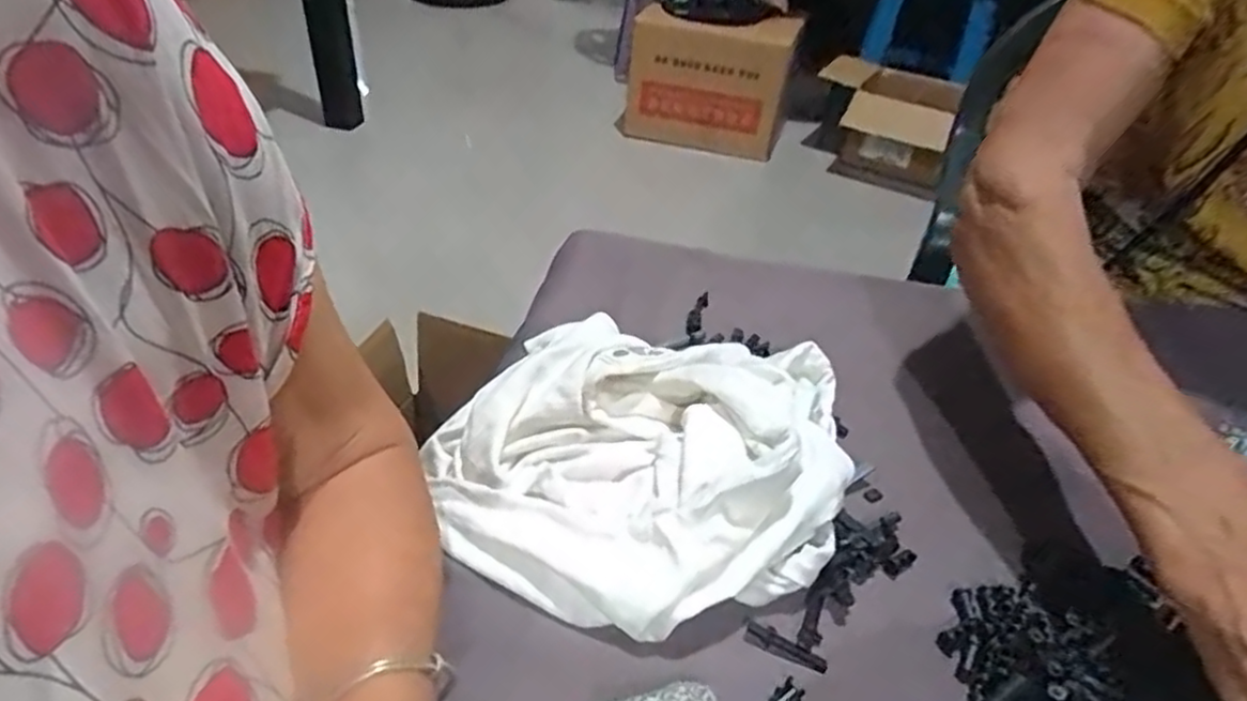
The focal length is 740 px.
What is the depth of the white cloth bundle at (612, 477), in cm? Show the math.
Edges: (425, 469), (855, 469)
Actual span ≈ 20.9 cm
Apparent span = 855 - 425 = 430 px
Depth = focal length · actual span / apparent span = 740 · 20.9 / 430 = 36.0 cm
